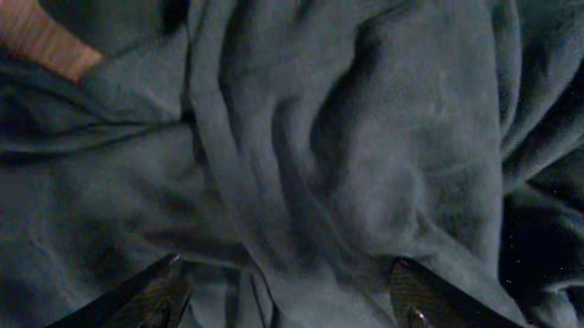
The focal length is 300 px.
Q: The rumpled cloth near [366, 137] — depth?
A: Roughly 9.7 cm.
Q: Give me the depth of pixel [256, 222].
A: It's 11.8 cm away.
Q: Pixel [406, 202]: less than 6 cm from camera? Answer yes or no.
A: no
